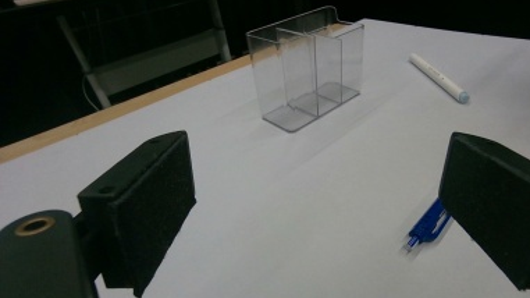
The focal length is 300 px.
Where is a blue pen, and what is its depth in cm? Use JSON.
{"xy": [424, 233], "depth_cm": 21.0}
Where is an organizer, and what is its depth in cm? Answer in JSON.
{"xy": [306, 49], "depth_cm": 29.7}
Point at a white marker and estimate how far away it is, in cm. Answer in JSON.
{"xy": [445, 82], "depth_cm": 37.5}
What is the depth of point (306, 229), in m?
0.234
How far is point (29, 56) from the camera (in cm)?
132.8
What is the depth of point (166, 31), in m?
2.001
